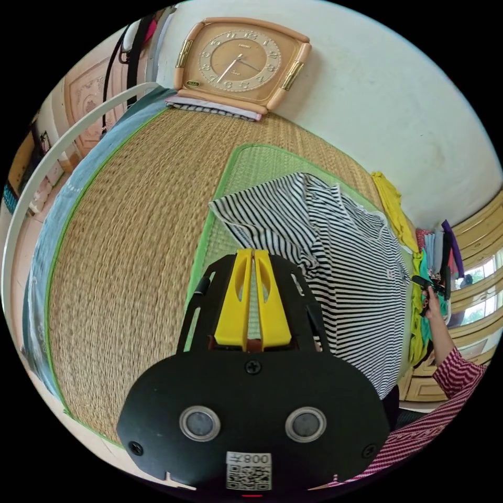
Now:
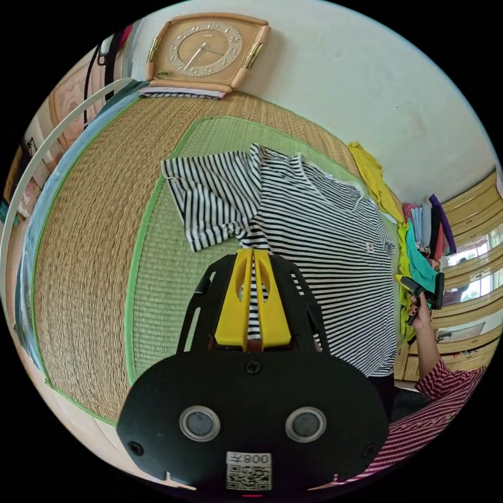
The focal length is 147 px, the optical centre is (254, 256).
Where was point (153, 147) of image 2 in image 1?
[193, 177]
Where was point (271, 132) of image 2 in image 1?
[310, 166]
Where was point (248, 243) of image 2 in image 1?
hidden
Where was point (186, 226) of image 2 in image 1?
hidden
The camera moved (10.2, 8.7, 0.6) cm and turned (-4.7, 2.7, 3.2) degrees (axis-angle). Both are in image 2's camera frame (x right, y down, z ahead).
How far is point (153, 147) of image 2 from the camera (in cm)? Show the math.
In image 1: (193, 177)
Lens distortion: too large to triangulate
Depth ≈ 26.8 cm
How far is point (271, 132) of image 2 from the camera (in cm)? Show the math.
In image 1: (310, 166)
Lens distortion: too large to triangulate
Depth ≈ 43.2 cm
